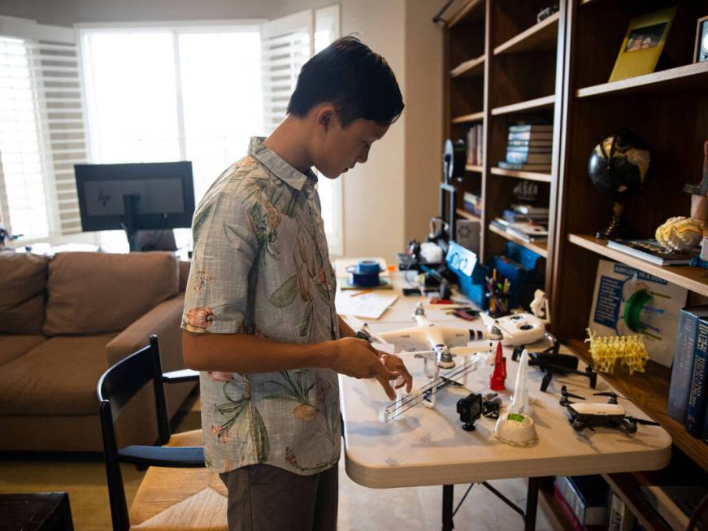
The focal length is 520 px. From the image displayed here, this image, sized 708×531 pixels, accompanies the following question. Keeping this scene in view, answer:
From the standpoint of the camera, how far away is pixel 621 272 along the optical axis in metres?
1.61

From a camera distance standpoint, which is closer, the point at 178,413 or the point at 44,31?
the point at 178,413

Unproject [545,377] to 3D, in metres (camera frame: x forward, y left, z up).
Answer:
(1.34, -0.49, -0.29)

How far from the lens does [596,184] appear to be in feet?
5.04

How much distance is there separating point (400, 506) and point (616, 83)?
162cm

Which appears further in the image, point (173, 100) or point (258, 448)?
point (173, 100)

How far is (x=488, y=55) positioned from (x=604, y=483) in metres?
1.75

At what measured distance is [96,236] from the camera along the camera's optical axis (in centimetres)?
433

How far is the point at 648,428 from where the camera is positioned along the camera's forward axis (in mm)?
1134

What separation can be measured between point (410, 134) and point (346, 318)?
70.8 inches

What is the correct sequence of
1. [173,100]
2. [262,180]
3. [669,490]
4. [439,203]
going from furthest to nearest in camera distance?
1. [173,100]
2. [439,203]
3. [669,490]
4. [262,180]

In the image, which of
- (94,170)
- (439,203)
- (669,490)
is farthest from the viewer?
(439,203)

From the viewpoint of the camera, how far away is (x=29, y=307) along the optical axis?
268cm

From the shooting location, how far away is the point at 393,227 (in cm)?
353

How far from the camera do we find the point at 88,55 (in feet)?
13.4

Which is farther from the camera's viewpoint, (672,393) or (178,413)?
(178,413)

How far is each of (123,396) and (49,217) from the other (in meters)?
3.21

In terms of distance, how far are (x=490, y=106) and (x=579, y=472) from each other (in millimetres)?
1704

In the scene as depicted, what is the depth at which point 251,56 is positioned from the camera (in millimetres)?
3953

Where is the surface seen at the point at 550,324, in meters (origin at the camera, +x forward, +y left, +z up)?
(1.73, -0.65, -0.20)

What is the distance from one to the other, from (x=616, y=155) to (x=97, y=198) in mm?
2617

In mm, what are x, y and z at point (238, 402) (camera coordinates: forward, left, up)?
(937, 207, -245)

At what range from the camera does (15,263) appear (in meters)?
2.69
